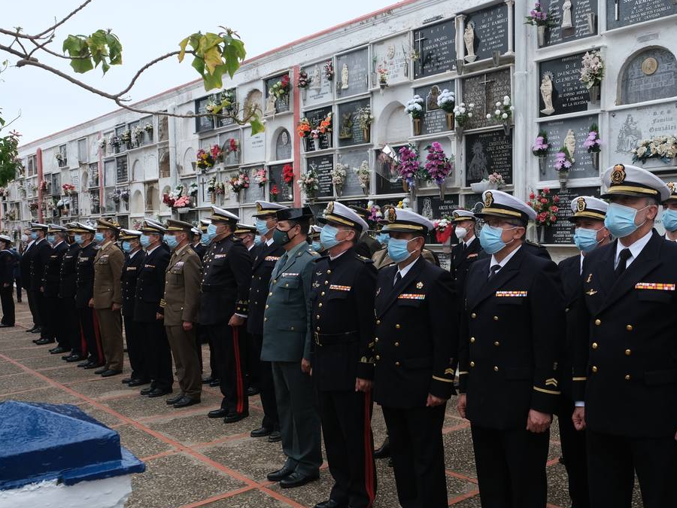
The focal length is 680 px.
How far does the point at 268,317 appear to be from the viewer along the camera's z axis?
5423 mm

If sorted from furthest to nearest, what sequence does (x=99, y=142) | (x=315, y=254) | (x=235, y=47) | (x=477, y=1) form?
(x=99, y=142), (x=477, y=1), (x=315, y=254), (x=235, y=47)

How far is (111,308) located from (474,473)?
6.05 m

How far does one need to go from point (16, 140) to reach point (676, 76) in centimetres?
1211

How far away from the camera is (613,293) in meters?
2.94

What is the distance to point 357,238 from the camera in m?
4.89

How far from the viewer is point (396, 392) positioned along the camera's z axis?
3862mm

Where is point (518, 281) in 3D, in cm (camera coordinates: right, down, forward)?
(92, 14, 340)

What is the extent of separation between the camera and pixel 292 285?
5.42 meters

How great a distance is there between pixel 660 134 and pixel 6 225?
34.1 metres

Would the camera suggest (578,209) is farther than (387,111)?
No

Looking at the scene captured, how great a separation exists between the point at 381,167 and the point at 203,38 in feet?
34.9

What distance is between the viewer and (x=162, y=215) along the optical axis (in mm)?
22092

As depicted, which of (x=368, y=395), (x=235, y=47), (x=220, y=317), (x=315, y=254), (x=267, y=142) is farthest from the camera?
(x=267, y=142)

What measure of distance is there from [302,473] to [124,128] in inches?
859

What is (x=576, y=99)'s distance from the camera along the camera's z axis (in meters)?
9.85

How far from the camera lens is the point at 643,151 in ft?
29.0

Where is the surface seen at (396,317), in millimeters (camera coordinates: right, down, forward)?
(342, 368, 3961)

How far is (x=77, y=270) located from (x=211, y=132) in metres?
9.42

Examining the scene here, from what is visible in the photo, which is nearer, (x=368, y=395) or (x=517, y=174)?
(x=368, y=395)

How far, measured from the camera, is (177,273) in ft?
25.3

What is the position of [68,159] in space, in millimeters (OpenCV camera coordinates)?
(-11167, -3942, 29616)

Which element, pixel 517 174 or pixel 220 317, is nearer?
pixel 220 317
